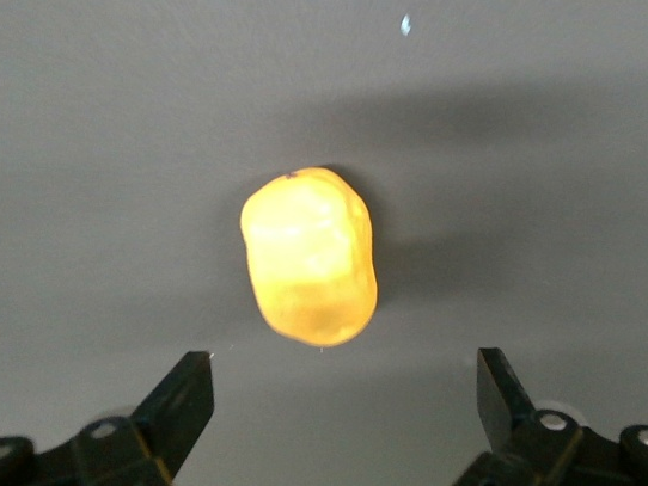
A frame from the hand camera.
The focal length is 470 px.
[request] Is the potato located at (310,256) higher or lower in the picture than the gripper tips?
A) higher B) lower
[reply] A
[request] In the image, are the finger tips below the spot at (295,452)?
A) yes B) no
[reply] B
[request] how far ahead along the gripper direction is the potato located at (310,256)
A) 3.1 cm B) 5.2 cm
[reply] B
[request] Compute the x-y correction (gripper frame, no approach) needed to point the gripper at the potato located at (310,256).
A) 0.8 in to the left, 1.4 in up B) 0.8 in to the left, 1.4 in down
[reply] A
